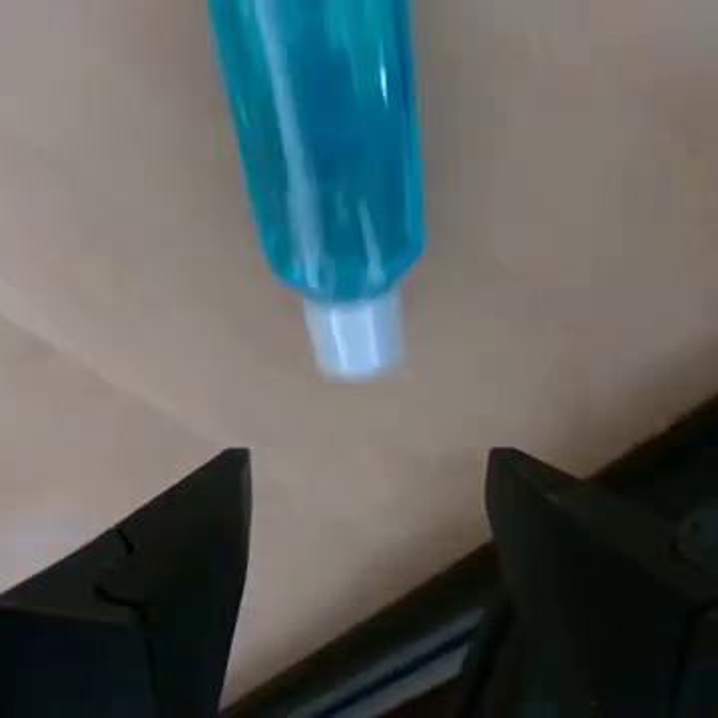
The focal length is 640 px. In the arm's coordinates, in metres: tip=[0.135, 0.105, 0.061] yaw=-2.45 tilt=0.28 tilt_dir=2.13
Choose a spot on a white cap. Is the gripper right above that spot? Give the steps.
White cap: at (354, 328)
Going straight down, the gripper lands at: (359, 291)
Offset right in the picture ≈ -0.001 m
Offset up in the picture ≈ -0.014 m
Picture right, in the arm's axes = (cos(yaw), sin(yaw)) = (cos(-2.45), sin(-2.45)) = (-0.770, -0.638)
Picture up, in the arm's axes = (-sin(yaw), cos(yaw)) = (0.638, -0.770)
Move = offset right × picture right + offset up × picture up = -0.001 × (-0.770, -0.638) + (-0.014) × (0.638, -0.770) = (-0.008, 0.011) m
Target = tip + move = (0.135, 0.105) + (-0.008, 0.011) = (0.127, 0.116) m
Distance to move = √((-0.008)² + 0.011²) = 0.014 m
Lined up (within 0.02 m)? 0.014 < 0.02, so yes
